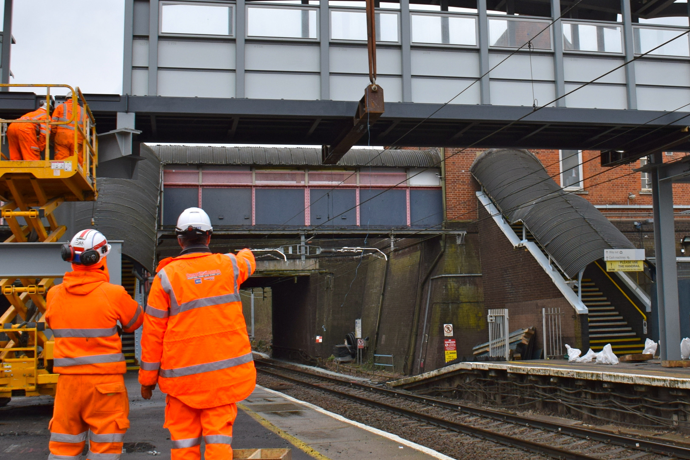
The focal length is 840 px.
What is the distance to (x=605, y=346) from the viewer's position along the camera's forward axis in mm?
18960

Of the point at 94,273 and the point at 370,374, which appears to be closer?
the point at 94,273

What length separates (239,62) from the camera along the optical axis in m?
14.7

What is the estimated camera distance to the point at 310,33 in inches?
595

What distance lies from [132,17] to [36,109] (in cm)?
219

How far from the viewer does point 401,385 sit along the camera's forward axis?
939 inches

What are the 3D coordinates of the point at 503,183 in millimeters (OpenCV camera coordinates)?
(5464, -1619, 28704)

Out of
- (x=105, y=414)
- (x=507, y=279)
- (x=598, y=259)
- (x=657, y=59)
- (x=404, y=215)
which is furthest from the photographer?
(x=404, y=215)

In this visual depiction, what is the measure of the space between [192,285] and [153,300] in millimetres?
250

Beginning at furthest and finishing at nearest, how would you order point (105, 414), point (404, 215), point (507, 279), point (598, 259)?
1. point (404, 215)
2. point (507, 279)
3. point (598, 259)
4. point (105, 414)

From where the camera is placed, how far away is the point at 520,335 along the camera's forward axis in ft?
79.2

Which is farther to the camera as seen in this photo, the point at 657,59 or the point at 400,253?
the point at 400,253

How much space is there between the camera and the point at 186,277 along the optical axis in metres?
5.53

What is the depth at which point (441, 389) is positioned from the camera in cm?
2186

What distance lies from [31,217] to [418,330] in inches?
757

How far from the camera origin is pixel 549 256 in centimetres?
2408

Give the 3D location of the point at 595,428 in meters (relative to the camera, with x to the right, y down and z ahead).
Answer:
(3.85, 3.07, 12.71)

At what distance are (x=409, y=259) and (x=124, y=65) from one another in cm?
1936

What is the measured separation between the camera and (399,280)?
110 feet

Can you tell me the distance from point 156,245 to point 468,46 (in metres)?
17.5

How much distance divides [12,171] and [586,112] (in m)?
9.52

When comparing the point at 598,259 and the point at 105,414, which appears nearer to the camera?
the point at 105,414

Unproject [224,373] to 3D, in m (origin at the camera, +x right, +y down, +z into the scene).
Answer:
(-0.74, 0.90, 5.53)
